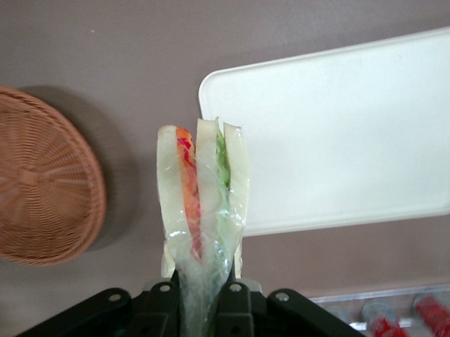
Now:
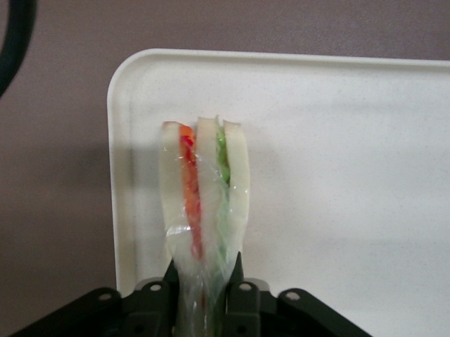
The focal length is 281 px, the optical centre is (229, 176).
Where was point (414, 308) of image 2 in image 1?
[361, 165]
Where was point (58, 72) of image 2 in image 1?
[172, 89]
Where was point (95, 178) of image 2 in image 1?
hidden
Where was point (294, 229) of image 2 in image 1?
[294, 138]
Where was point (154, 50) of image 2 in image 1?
[215, 70]
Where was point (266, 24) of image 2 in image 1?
[261, 47]
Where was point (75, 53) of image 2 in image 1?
[179, 79]
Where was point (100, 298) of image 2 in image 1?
on the gripper
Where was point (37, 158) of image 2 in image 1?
hidden
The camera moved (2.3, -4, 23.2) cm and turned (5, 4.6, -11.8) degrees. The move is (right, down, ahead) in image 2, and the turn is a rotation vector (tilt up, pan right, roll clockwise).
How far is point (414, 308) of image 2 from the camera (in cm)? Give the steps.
Match in image 1: (361, 165)
Lens distortion: small
Without the rotation = (361, 165) rotated by (-5, -4.6, 11.8) degrees = (332, 214)
Disparity in y = 214 − 308 = -94 px
Pixels from centre = 214 − 176 = 38 px
Depth = (focal length × move down − pixels from centre × move ahead) / disparity = (281 × (-4) − 38 × 23.2) / (-94) = (-1124 − 881.6) / (-94) = -2005.6 / (-94) = 21.3 cm
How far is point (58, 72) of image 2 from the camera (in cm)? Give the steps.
Match in image 1: (172, 89)
Lens distortion: small
Without the rotation = (172, 89) rotated by (-5, -4.6, 11.8) degrees = (166, 102)
Disparity in x = 166 − 58 = 108 px
Pixels from centre = 166 − 229 = -63 px
Depth = (focal length × move right − pixels from centre × move ahead) / disparity = (281 × 2.3 − (-63) × 23.2) / 108 = (646.3 − (-1461.6)) / 108 = 2107.9 / 108 = 19.5 cm
